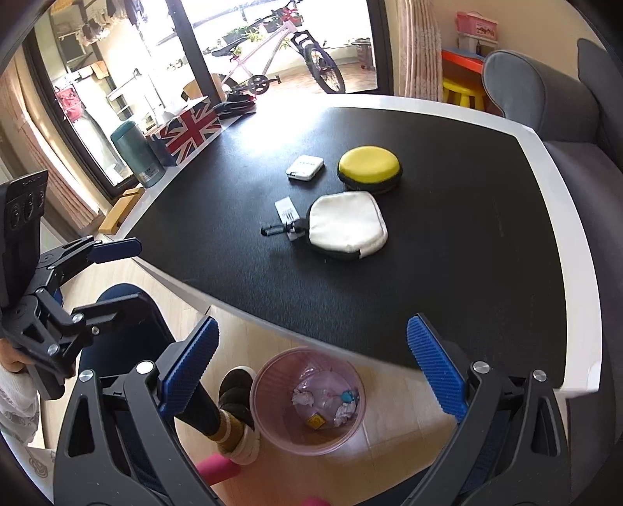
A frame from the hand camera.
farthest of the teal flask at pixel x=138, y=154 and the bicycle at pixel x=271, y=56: bicycle
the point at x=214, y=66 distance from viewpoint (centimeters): 114
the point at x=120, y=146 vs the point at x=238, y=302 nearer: point at x=238, y=302
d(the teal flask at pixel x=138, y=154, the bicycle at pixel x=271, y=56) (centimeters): 141
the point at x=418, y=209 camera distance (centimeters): 24
